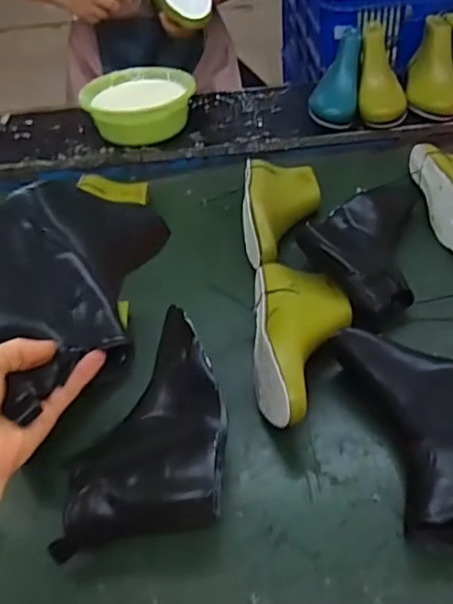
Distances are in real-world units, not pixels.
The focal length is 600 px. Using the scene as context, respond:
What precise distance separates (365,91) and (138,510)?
78.7cm

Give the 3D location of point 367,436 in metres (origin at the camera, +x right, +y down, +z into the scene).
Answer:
(0.142, 0.135, 0.598)

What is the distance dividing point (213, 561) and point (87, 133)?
0.789m

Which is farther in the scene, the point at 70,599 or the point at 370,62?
the point at 370,62

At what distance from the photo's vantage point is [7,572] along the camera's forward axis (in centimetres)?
53.9

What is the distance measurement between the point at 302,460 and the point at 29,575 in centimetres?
27.0

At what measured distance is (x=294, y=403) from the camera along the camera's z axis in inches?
22.37

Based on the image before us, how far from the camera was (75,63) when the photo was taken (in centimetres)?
132.2

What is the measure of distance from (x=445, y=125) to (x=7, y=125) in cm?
79.5

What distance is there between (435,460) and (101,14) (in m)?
0.930

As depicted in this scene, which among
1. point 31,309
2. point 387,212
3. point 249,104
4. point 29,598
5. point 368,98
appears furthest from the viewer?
point 249,104

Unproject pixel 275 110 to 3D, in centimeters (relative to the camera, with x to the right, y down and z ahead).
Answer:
(8.8, -34.4, 107.1)

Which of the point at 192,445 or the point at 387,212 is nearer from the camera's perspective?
the point at 192,445

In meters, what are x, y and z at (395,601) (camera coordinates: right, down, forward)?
(0.138, 0.244, 0.486)

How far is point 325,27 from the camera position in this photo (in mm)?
1140

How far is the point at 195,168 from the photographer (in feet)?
3.283

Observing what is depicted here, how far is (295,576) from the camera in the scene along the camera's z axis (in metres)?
0.515

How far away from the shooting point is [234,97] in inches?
45.20

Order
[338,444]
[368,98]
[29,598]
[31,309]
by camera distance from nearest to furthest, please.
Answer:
[31,309]
[29,598]
[338,444]
[368,98]

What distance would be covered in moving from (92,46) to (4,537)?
101.4 cm

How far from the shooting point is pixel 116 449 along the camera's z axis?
564mm

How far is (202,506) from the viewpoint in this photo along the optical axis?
514 mm
